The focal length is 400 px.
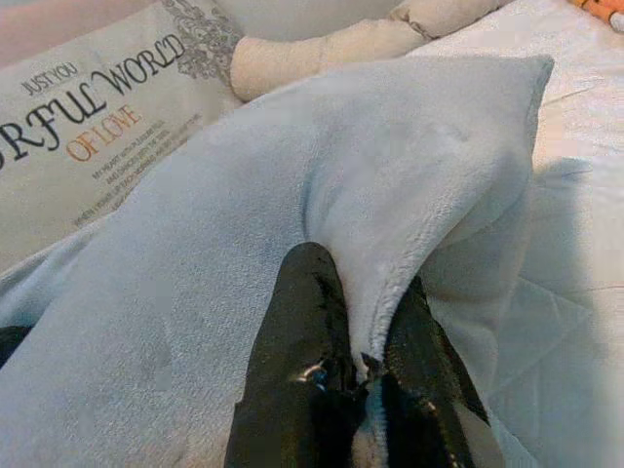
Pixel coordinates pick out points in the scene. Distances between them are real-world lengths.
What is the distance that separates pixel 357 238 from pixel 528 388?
190mm

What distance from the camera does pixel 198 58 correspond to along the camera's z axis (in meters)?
0.991

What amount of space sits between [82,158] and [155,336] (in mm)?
713

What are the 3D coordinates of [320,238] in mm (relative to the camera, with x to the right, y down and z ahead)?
(3, 2, 98)

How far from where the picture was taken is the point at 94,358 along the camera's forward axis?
95 mm

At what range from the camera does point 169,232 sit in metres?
0.119

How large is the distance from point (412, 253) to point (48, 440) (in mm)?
86

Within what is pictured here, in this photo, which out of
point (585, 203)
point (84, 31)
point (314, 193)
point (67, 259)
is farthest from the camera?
point (84, 31)

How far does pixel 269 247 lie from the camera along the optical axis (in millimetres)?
109

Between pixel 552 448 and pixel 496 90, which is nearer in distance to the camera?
pixel 496 90

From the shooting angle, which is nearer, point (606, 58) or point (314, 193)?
point (314, 193)

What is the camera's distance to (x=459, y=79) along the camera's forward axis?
16.2cm

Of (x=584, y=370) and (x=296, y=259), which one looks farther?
(x=584, y=370)

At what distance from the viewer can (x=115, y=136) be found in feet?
2.469

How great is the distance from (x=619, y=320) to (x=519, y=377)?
0.064 metres

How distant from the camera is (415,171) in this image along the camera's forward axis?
92 millimetres

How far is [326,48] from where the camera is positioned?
3.191 ft

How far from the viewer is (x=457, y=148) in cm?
9.5

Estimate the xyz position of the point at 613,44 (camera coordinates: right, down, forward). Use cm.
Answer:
(36.3, -22.5, 47.2)

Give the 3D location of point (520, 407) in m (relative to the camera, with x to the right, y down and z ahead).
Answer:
(0.111, 0.092, 0.208)

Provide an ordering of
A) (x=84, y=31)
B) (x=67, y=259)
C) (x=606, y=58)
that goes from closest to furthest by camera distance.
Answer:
(x=67, y=259) < (x=606, y=58) < (x=84, y=31)

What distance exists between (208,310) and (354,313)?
0.045 meters

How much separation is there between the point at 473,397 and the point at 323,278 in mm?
31
